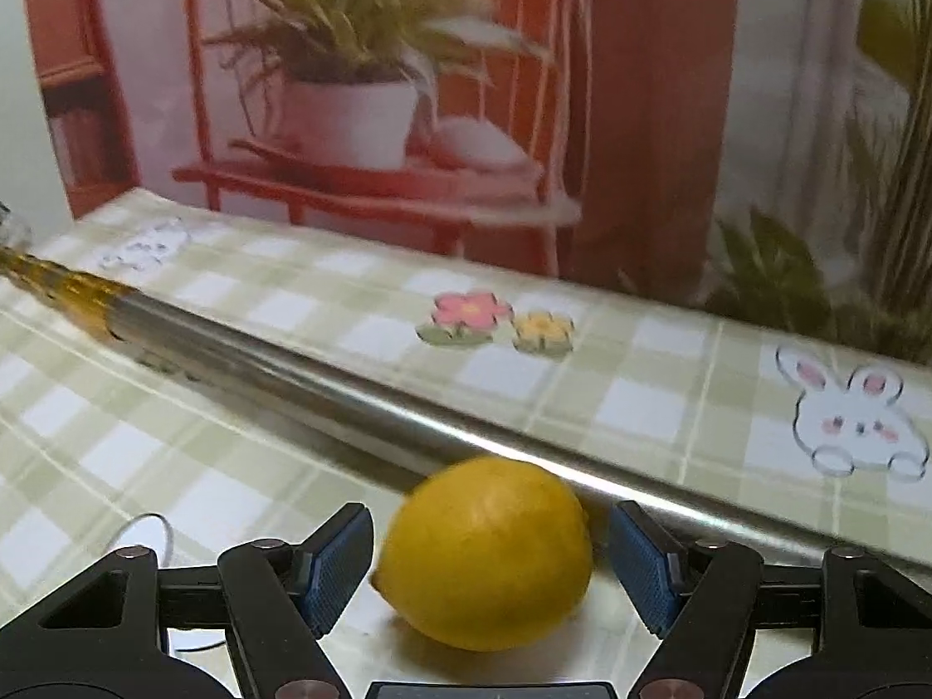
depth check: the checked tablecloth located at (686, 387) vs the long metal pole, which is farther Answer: The checked tablecloth
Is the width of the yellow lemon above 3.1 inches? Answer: No
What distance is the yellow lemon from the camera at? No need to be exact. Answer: 6 inches
